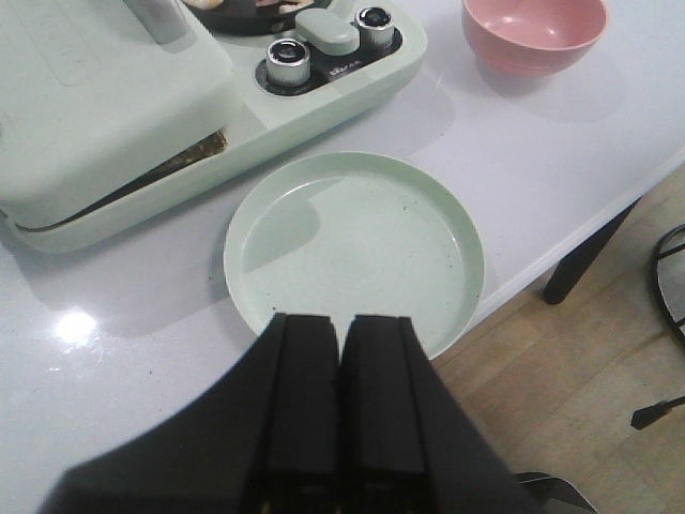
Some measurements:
[INFO] which farther the point at (323, 235) or the point at (150, 57): The point at (323, 235).
[INFO] which farther the point at (106, 69) or the point at (607, 452): The point at (607, 452).
[INFO] which farther the point at (287, 121) or the point at (318, 434): The point at (287, 121).
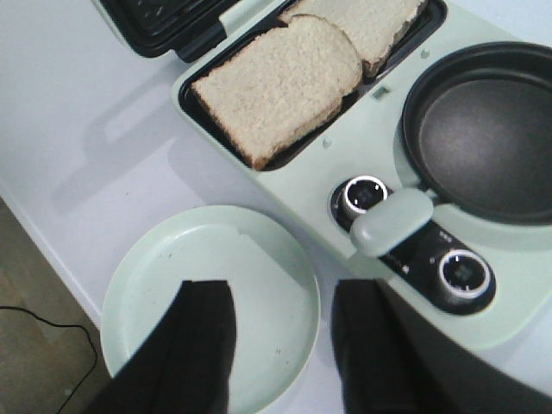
[INFO] which farther the point at (311, 88) or the point at (388, 236): The point at (311, 88).
[INFO] which farther the point at (298, 365) or the point at (89, 389): The point at (89, 389).
[INFO] which farther the point at (192, 76) or the point at (244, 360): The point at (192, 76).
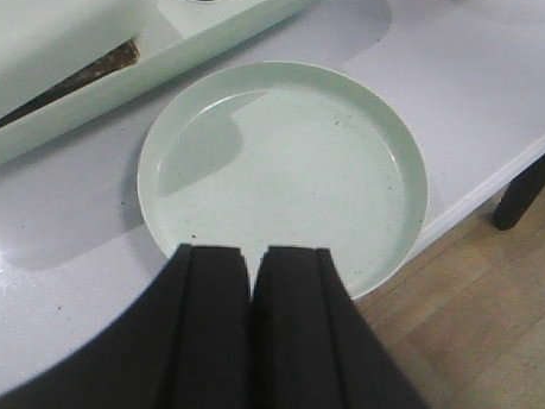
[INFO] which farther the point at (367, 151) or the point at (533, 263): The point at (533, 263).
[INFO] which farther the point at (494, 341) or the point at (241, 115): The point at (494, 341).
[INFO] which farther the point at (99, 18) or the point at (160, 208): The point at (160, 208).
